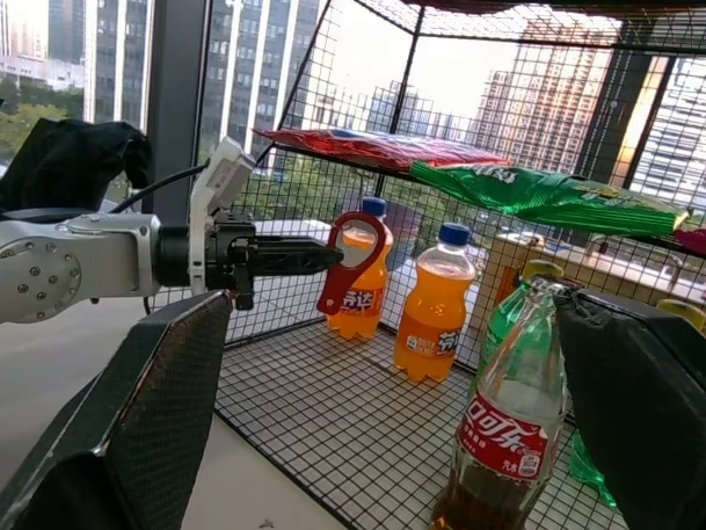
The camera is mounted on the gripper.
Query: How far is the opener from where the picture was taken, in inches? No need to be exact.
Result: 15 inches
